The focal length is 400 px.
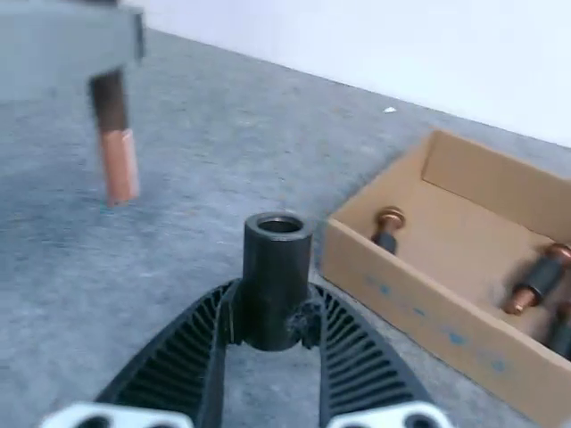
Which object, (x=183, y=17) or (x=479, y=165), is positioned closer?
(x=479, y=165)

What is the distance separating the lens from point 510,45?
1.270 feet

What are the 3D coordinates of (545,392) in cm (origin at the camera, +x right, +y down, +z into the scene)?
(11.9, 8.5, 19.1)

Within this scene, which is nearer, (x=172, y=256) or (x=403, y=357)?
(x=403, y=357)

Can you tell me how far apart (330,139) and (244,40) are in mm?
234

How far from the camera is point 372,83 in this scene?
48.1cm

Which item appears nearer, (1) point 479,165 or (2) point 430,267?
(2) point 430,267

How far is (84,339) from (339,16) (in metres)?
0.41

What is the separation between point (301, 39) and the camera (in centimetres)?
49.6

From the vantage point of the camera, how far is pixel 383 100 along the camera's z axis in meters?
0.47

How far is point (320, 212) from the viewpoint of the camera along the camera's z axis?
12.65 inches

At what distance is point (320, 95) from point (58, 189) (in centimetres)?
28.8

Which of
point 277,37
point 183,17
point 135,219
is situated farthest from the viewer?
point 183,17

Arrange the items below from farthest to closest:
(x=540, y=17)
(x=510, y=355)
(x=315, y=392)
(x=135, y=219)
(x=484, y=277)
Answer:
1. (x=540, y=17)
2. (x=135, y=219)
3. (x=484, y=277)
4. (x=315, y=392)
5. (x=510, y=355)

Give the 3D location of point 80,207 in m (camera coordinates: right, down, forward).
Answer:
(-0.168, -0.006, 0.317)

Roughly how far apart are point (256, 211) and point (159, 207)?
0.253 feet

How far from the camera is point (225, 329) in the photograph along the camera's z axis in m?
0.11

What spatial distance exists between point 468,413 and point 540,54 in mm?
335

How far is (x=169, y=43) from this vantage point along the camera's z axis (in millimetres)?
571

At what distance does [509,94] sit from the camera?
16.24 inches

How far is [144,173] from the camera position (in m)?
0.35

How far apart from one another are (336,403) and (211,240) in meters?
0.23

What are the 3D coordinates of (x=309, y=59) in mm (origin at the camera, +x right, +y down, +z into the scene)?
(17, -195, 506)
